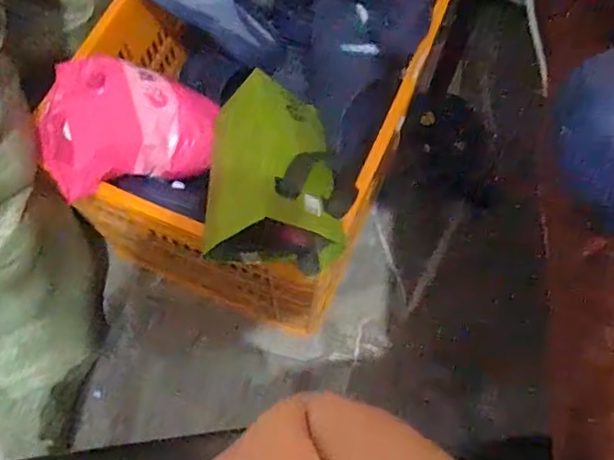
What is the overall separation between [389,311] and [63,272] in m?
0.572

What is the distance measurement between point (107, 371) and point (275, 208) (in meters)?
0.607

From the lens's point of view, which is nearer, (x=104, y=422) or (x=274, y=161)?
(x=274, y=161)

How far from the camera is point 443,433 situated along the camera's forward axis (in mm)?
905

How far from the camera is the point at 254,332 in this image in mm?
1000

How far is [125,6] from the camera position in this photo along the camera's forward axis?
2.627 ft

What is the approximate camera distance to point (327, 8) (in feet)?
2.694

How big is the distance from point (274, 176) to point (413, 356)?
536 millimetres

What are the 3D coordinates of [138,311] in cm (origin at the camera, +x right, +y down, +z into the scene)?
(-32.9, 15.9, 101.6)

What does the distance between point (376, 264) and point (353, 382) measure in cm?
22.5

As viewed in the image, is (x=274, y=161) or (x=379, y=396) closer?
(x=274, y=161)

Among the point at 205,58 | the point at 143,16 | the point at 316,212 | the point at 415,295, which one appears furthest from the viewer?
the point at 415,295

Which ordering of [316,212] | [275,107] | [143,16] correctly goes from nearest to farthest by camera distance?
[316,212] < [275,107] < [143,16]

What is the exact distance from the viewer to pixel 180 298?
3.342 feet

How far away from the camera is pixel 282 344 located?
1002 mm

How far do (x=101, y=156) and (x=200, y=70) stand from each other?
387 mm

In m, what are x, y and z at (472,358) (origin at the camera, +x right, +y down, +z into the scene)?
(0.278, 0.218, 0.918)

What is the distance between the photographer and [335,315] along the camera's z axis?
3.324 ft

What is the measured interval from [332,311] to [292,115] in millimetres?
464

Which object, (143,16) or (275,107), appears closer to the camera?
(275,107)

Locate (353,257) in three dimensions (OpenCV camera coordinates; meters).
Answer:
(0.090, 0.052, 1.036)

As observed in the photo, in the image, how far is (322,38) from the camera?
0.834 meters

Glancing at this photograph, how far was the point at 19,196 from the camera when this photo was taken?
638mm
